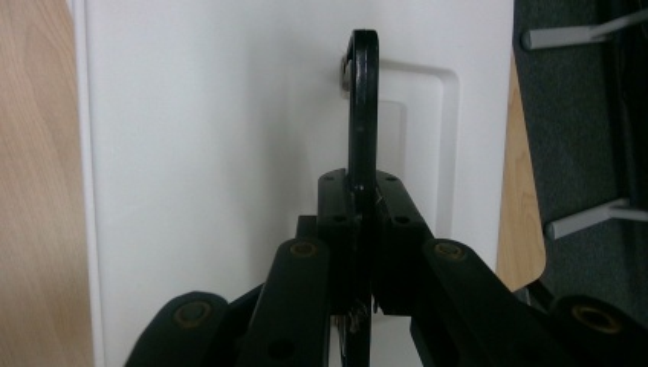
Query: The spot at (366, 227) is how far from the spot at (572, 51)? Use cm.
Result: 165.2
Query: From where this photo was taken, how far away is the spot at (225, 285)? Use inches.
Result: 7.3
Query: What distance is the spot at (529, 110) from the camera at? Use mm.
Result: 1241
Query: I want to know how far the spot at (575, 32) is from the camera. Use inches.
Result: 50.1
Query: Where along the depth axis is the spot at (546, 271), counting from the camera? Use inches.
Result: 51.0
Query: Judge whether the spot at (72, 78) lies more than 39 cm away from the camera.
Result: no
